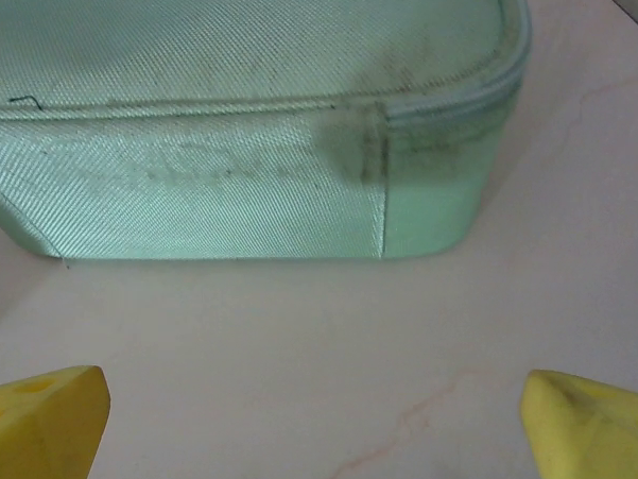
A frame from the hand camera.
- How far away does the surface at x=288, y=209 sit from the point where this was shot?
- 6.4 inches or so.
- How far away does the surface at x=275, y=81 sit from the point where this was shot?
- 5.3 inches or so.
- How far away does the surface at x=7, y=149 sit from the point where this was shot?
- 5.7 inches or so.
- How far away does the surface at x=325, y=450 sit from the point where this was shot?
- 5.9 inches or so.
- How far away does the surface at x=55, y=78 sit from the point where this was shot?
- 5.8 inches or so.
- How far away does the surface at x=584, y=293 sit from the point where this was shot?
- 7.0 inches or so.
